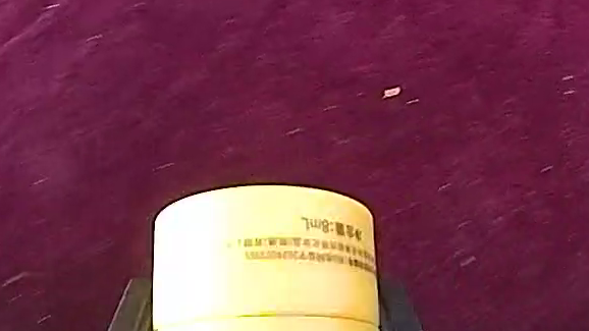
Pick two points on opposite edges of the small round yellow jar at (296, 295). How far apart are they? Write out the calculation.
Physical size ≈ 3.9 cm
Edge pixels: (151, 295), (379, 295)
Size in pixels = 379 − 151 = 228 px
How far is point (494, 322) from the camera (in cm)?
13.6
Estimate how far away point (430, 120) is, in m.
0.17
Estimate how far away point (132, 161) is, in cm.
19.2
